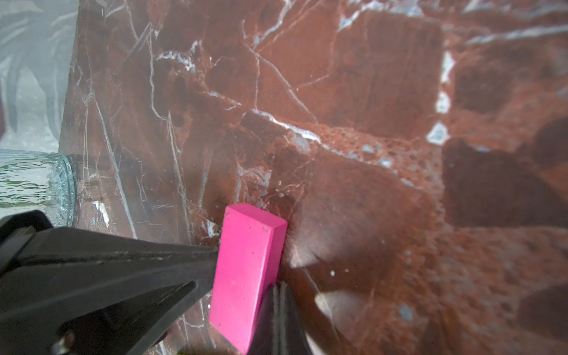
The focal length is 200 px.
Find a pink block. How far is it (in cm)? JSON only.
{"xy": [253, 234], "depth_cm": 8.8}
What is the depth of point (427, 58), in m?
0.07
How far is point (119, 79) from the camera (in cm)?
20.2
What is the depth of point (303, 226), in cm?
9.2
